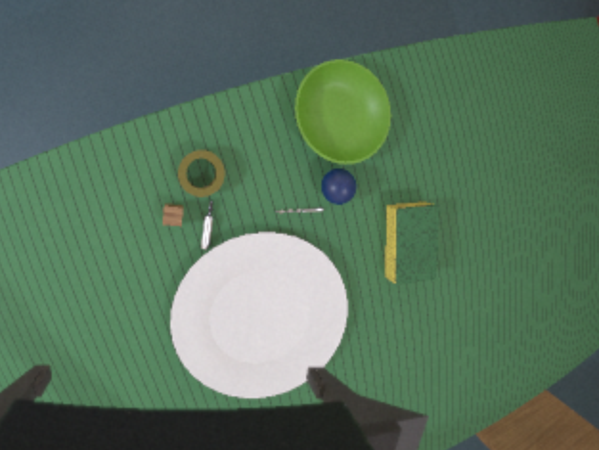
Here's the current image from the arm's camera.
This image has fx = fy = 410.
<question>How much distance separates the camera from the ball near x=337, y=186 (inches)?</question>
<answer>Its depth is about 17.1 inches.</answer>
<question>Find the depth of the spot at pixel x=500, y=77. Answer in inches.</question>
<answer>It's 20.5 inches away.</answer>
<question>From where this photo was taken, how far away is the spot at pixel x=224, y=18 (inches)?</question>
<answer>Looks like 40.8 inches.</answer>
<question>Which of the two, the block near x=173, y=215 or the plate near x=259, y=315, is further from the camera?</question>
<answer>Farther: the plate</answer>
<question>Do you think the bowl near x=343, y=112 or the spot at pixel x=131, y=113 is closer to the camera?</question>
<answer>The bowl near x=343, y=112 sits closer.</answer>
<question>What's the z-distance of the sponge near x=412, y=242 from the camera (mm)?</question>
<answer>Its depth is about 478 millimeters.</answer>
